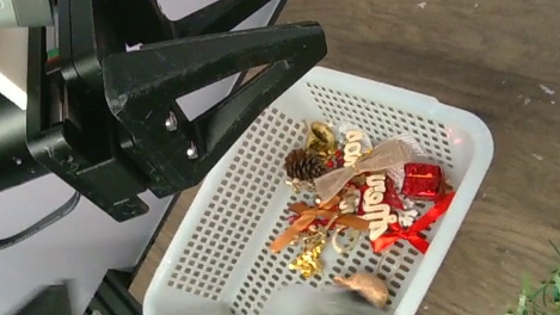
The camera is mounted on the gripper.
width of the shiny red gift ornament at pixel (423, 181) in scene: 4 centimetres
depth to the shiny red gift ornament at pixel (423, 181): 46 centimetres
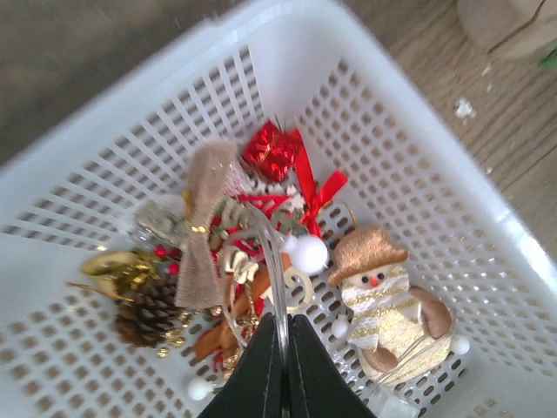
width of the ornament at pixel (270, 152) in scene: 3 centimetres
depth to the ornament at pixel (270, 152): 24 centimetres
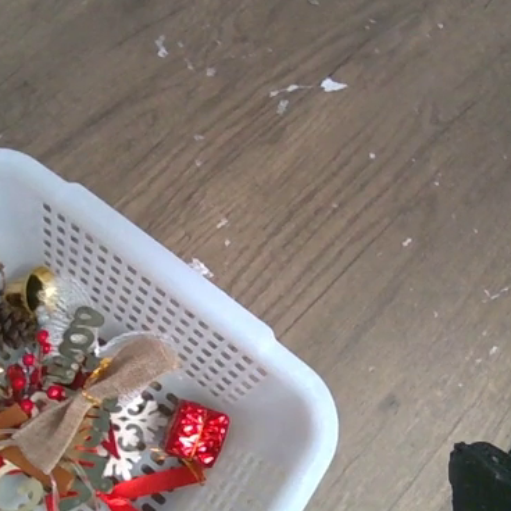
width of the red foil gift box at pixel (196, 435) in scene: 3 centimetres
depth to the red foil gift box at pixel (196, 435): 34 centimetres
